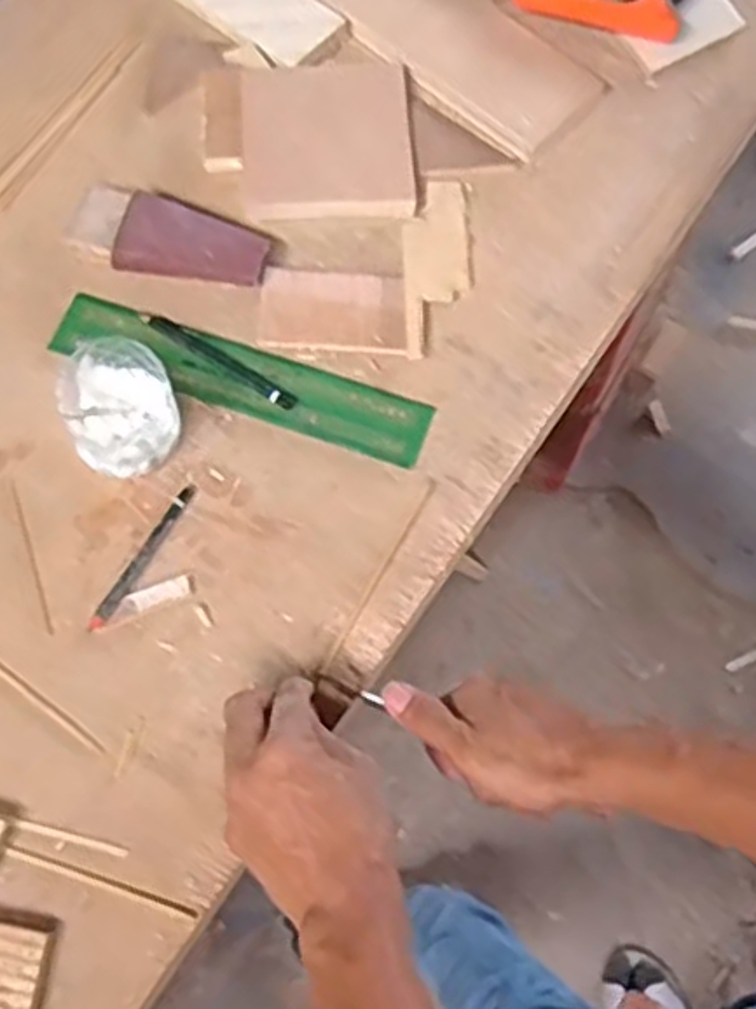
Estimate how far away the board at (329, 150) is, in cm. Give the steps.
Edges: (241, 143), (413, 143)
Real span across the view: about 12.1 cm
Span in the image = 413 - 241 = 172 px
Focal length: about 1020 px
Distance from the camera = focal length * real span / span in the image = 1020 * 12.1 / 172 = 71.8 cm
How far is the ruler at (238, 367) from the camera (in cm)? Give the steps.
Edges: (61, 320), (426, 440)
Real span across the view: about 24.9 cm
Span in the image = sqrt((426 - 61)^2 + (440 - 320)^2) = 384 px
Distance from the camera = focal length * real span / span in the image = 1020 * 24.9 / 384 = 66.1 cm
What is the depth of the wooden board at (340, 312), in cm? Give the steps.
Edges: (256, 307), (424, 318)
Real span across the view: about 11.2 cm
Span in the image = sqrt((424 - 256)^2 + (318 - 307)^2) = 168 px
Distance from the camera = focal length * real span / span in the image = 1020 * 11.2 / 168 = 68.0 cm
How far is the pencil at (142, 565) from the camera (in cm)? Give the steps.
Edges: (195, 486), (93, 630)
Real span across the view: about 10.7 cm
Span in the image = sqrt((195 - 93)^2 + (630 - 486)^2) = 176 px
Distance from the camera = focal length * real span / span in the image = 1020 * 10.7 / 176 = 62.0 cm
